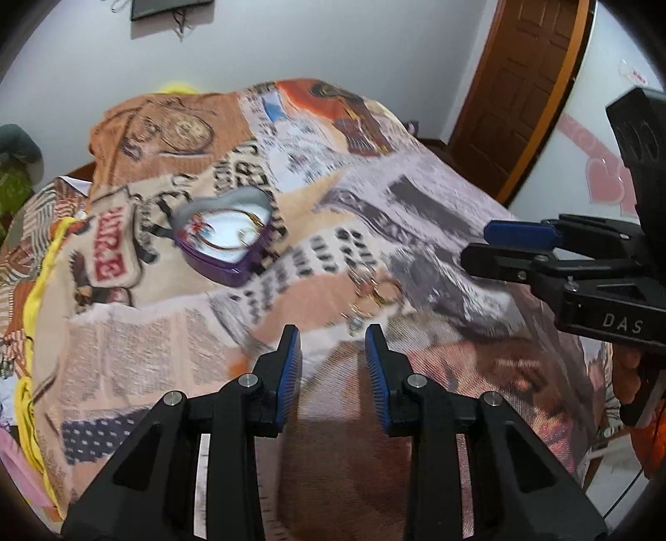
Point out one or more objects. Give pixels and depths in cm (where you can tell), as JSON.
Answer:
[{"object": "wooden door", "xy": [525, 83]}, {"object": "purple heart-shaped tin", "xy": [227, 237], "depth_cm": 21.3}]

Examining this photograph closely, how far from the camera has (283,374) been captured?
85 millimetres

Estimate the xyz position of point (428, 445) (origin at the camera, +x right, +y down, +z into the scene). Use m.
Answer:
(0.024, 0.045, 0.050)

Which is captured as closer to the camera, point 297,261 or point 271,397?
point 271,397

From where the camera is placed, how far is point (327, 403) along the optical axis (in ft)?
0.385

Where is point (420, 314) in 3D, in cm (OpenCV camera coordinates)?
(5.8, 3.1, 16.3)

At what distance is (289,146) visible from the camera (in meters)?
0.377

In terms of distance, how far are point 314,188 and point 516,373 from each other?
0.857 ft

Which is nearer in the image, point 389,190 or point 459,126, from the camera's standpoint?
point 389,190

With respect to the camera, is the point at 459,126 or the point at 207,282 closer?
the point at 207,282

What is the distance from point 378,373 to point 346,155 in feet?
1.098

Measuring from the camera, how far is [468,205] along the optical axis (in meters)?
0.308

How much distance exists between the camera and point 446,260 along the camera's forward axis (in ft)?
0.661

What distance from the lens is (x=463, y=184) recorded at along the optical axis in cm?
34.5

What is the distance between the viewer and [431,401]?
67mm

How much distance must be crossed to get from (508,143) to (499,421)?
2000mm

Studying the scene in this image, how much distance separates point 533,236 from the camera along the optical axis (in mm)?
125

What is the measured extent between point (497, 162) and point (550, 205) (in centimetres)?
87.6
